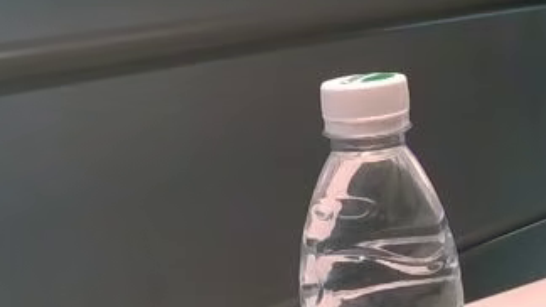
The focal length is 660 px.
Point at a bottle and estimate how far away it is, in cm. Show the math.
Pixel: (386, 306)
Endpoints: (300, 294), (462, 288)
Span in the image = sqrt((462 - 300)**2 + (294 - 288)**2) = 162 px
True span ~ 6.1 cm
Depth = focal length * true span / span in the image = 660 * 6.1 / 162 = 24.9 cm
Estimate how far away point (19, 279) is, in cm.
85.2
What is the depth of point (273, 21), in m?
0.700
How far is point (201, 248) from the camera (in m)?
0.972
